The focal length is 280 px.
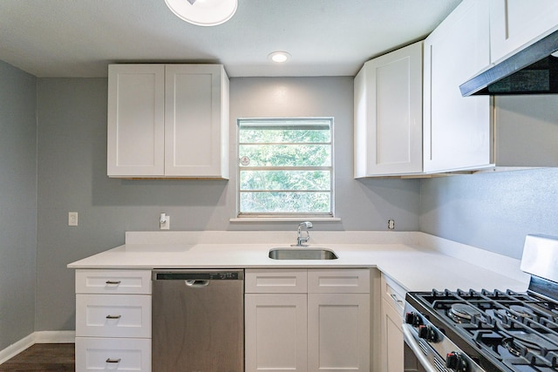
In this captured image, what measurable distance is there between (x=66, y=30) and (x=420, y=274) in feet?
8.54

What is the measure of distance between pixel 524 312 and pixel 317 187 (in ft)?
5.47

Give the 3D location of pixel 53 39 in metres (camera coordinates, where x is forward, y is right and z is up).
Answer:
(1.87, -1.52, 0.99)

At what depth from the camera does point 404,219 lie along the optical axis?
2428mm

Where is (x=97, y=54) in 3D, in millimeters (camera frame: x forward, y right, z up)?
(2062, -1349, 977)

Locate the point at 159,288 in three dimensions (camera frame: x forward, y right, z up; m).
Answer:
(1.76, -0.76, -0.65)

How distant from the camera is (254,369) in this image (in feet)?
5.82

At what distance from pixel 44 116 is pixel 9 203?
803 mm

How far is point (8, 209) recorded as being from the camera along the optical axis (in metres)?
2.22

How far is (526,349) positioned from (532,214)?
2.76ft

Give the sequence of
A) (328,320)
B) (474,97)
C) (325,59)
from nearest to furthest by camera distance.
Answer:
(474,97)
(328,320)
(325,59)

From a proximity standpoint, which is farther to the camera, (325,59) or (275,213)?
(275,213)

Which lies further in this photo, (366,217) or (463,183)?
(366,217)

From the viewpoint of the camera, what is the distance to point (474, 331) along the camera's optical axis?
0.92 m

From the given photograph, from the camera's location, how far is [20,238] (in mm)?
2320

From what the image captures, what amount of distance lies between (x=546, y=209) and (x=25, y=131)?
361 centimetres

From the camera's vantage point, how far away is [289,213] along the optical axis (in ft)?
8.33

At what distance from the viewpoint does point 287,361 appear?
1.78 m

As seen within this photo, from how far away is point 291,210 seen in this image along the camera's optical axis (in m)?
2.55

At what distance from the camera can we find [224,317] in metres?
1.76

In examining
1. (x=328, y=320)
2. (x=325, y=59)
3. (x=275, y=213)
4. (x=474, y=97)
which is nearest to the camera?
(x=474, y=97)

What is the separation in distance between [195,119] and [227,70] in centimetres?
53
